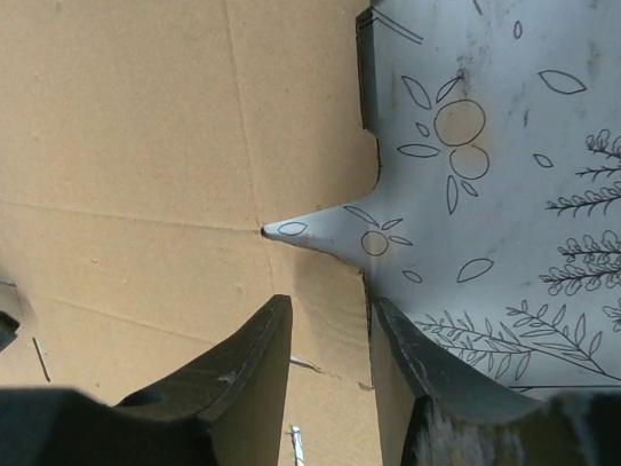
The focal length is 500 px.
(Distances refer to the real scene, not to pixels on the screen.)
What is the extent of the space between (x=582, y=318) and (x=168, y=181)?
139mm

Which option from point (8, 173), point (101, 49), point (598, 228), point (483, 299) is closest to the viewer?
point (598, 228)

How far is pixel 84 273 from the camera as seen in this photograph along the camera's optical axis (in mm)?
230

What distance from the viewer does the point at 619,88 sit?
100 mm

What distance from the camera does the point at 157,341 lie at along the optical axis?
0.218 meters

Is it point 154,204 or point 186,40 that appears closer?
point 186,40

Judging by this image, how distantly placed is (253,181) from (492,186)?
7.4 cm

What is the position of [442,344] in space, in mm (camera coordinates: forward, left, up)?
(143, -39, -33)

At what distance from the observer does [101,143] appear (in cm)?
19.2

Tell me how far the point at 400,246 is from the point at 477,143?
3.6 cm

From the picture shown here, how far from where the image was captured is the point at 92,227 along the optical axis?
0.215 metres

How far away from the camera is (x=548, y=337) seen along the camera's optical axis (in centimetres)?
12.6

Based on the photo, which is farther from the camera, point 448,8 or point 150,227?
point 150,227

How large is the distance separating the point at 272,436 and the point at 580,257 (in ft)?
0.271

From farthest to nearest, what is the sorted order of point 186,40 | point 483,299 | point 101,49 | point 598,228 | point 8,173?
1. point 8,173
2. point 101,49
3. point 186,40
4. point 483,299
5. point 598,228

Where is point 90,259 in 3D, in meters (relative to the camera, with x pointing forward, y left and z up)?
(0.224, 0.097, -0.012)

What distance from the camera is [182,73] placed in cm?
15.9

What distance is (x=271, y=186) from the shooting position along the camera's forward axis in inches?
6.12

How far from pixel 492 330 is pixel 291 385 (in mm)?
82

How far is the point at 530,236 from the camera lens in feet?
0.394

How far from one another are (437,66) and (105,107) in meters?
0.124

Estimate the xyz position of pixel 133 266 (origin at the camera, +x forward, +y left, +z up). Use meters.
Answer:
(0.208, 0.073, -0.014)
